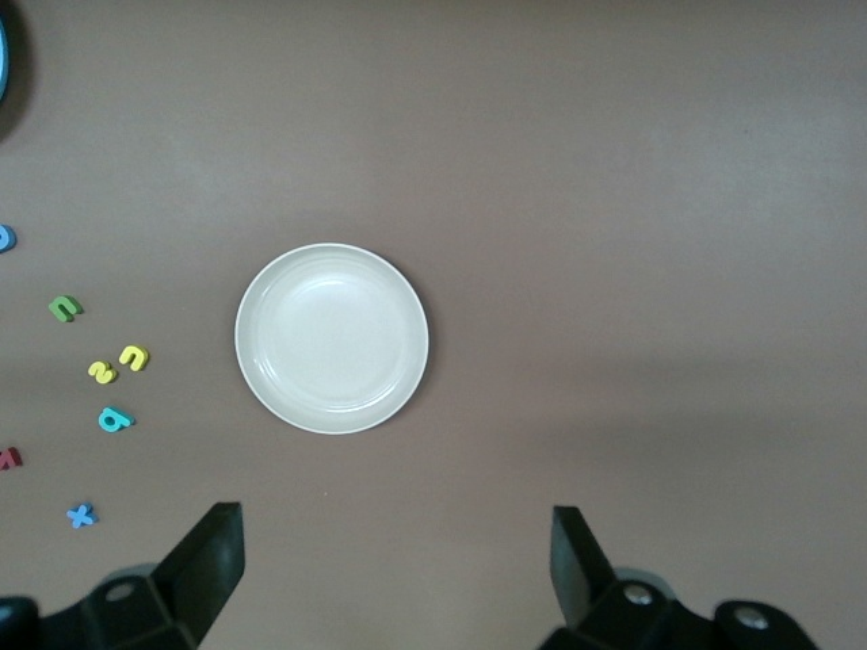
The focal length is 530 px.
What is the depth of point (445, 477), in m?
0.582
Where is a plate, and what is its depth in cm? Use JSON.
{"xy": [329, 325], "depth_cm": 55.4}
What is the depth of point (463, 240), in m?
0.543
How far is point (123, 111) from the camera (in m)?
0.528
